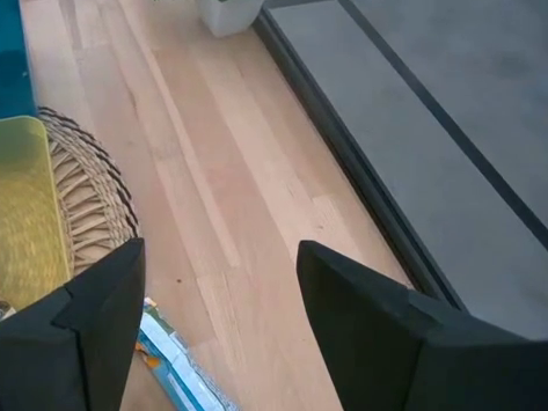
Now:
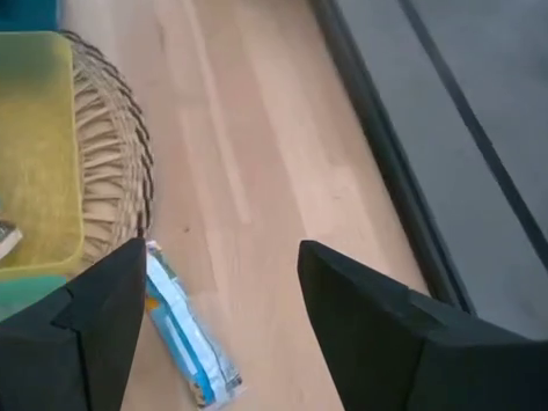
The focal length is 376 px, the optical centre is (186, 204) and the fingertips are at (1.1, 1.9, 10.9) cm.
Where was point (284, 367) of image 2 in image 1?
[294, 408]
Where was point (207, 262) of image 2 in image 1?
[203, 310]
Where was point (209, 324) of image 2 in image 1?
[212, 374]
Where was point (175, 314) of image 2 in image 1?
[177, 370]
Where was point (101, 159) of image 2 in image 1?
[87, 224]
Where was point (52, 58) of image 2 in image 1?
[29, 138]
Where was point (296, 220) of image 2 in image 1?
[284, 255]
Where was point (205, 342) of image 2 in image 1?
[210, 393]
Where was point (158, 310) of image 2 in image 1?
[159, 368]
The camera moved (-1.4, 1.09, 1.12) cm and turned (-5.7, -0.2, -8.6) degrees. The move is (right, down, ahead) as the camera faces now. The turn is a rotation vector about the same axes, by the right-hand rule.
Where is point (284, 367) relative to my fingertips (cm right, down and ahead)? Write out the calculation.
Same point in image 1: (294, 408)
Lens distortion: small
Corrected for the turn = (294, 408) rotated by (5.7, 0.2, 8.6) degrees = (263, 375)
Parallax in x = 263 - 284 = -21 px
Pixels from centre = 263 - 186 = 77 px
Depth = (focal length * move right - pixels from centre * move ahead) / parallax = (376 * (-1.4) - 77 * 1.12) / (-21) = (-526.4 - 86.24) / (-21) = -612.64 / (-21) = 29.2 cm
Right of the camera = (x - centre x) * depth / focal length = (284 - 186) * 29.2 / 376 = 7.6 cm
Down from the camera = (y - centre y) * depth / focal length = (367 - 204) * 29.2 / 376 = 12.7 cm
From the fingertips = (right, down, depth) - fingertips = (7.6, 12.7, 29.2) - (1.1, 1.9, 10.9) = (6.5, 10.8, 18.3) cm
Between the fingers? no
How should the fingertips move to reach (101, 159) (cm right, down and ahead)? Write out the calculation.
Same point in image 1: (87, 224)
Lens distortion: small
Corrected for the turn = (87, 224) rotated by (5.7, 0.2, 8.6) degrees = (89, 172)
Parallax in y = 172 - 159 = 13 px
Pixels from centre = 172 - 204 = -32 px
Depth = (focal length * move down - pixels from centre * move ahead) / parallax = (376 * 1.09 - (-32) * 1.12) / 13 = (409.84 - (-35.84)) / 13 = 445.68 / 13 = 34.3 cm
Right of the camera = (x - centre x) * depth / focal length = (101 - 186) * 34.3 / 376 = -7.8 cm
Down from the camera = (y - centre y) * depth / focal length = (159 - 204) * 34.3 / 376 = -4.1 cm
From the fingertips = (right, down, depth) - fingertips = (-7.8, -4.1, 34.3) - (1.1, 1.9, 10.9) = (-8.9, -6.0, 23.4) cm
Between the fingers? no
